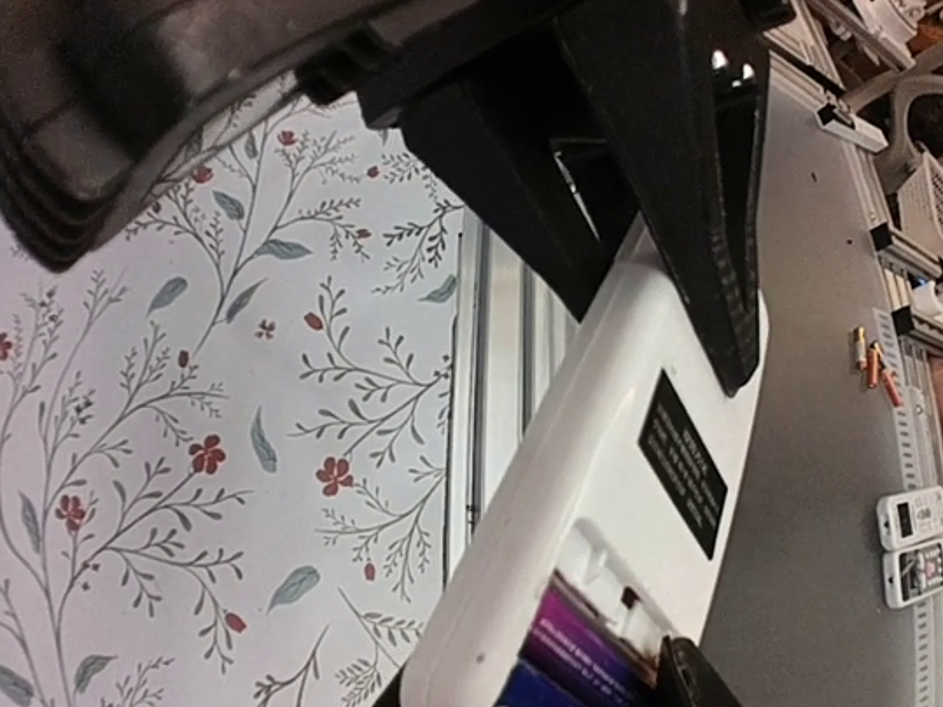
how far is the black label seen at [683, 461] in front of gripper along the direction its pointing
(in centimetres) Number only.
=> 2.1
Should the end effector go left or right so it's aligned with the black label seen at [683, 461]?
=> right
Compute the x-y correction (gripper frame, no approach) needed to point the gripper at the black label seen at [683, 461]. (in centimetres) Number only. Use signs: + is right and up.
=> [2.1, 3.0]
